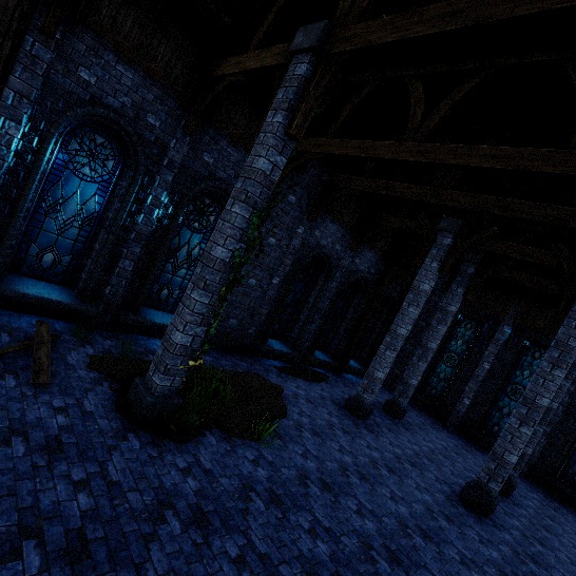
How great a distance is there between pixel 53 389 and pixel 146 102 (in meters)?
6.16

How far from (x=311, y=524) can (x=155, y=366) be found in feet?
11.8

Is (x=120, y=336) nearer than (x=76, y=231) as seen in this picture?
No

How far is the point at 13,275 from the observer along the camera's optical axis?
709cm

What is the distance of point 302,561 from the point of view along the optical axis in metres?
4.44

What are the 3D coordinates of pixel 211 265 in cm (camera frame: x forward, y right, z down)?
(552, -128, -37)

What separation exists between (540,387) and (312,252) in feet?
24.7

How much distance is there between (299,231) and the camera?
11.7 m

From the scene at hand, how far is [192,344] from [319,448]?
4.22 m

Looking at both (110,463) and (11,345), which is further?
(11,345)

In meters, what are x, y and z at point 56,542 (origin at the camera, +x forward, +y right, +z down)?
(3.17, -2.28, 2.50)

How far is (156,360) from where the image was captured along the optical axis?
18.9ft

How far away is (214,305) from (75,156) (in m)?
4.83

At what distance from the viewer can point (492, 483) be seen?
8.75 meters

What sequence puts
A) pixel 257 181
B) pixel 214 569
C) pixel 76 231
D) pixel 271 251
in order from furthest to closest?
pixel 271 251
pixel 76 231
pixel 257 181
pixel 214 569

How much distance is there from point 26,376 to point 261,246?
7121 millimetres

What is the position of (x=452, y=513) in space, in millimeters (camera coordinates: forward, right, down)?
(7980, 3809, 5266)

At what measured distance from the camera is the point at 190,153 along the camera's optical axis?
8420 mm

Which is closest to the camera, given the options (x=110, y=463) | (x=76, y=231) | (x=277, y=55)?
(x=110, y=463)

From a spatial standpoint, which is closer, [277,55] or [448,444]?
[277,55]

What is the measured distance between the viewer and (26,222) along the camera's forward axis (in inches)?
263

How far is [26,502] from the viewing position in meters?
3.39

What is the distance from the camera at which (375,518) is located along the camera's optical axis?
624 cm
